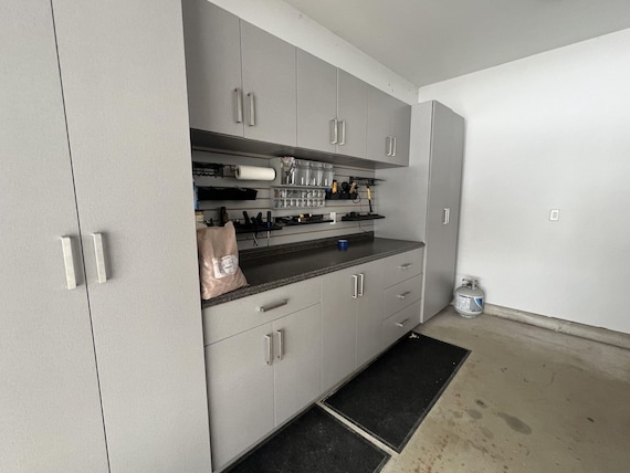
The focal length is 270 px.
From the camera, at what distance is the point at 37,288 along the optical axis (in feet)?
2.41

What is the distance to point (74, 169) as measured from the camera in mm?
772

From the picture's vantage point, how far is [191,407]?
3.50 ft

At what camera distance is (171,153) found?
952 millimetres

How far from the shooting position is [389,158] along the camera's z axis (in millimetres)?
2416

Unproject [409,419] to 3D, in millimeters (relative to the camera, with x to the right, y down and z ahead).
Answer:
(565, 1105, 1627)

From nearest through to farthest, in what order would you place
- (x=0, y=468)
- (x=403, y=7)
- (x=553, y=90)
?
(x=0, y=468) < (x=403, y=7) < (x=553, y=90)

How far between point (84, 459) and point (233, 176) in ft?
4.78

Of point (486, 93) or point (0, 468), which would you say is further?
point (486, 93)

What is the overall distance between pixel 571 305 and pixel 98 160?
3.74 meters

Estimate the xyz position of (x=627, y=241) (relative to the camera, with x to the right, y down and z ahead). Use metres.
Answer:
(2.64, 0.04, 2.36)

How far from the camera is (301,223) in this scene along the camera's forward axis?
7.08 feet

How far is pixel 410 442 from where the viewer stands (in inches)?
58.1

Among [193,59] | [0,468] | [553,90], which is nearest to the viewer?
[0,468]

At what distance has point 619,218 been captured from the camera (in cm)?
238

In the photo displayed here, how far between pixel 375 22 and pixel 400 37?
0.31 m

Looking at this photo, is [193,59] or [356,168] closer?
[193,59]

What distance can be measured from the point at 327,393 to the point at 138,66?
2.00 m

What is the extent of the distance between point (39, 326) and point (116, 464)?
574mm

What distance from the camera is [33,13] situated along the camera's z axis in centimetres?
69

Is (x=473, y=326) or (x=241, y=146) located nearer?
(x=241, y=146)

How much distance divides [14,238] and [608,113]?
3.82 metres

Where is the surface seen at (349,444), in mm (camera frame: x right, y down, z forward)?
(185, 1135, 1455)
